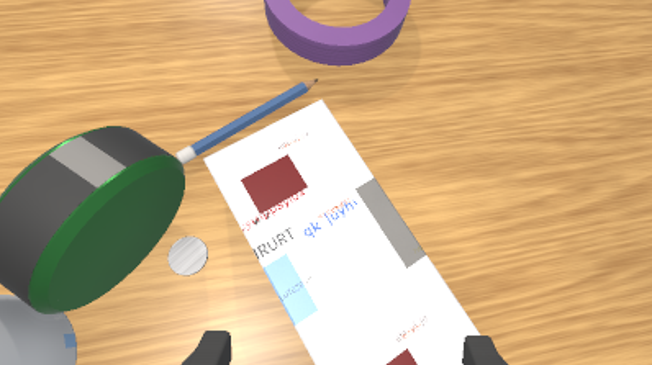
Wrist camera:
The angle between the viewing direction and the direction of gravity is 17 degrees.
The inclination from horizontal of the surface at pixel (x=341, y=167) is 0 degrees.
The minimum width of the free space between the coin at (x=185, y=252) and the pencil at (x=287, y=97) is 1.7in.
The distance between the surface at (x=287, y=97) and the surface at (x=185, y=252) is 4.4in.
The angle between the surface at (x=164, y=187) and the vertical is 0 degrees.
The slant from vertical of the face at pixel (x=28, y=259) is 57 degrees.
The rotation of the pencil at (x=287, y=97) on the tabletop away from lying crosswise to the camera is 36 degrees.
